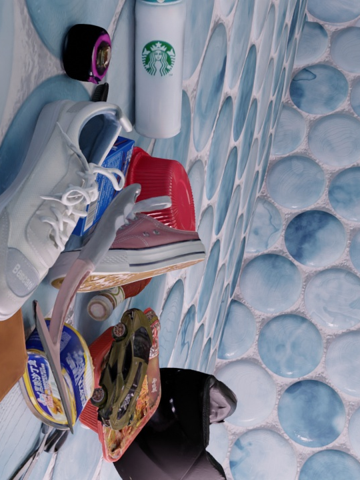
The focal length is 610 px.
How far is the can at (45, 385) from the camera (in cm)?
69.3
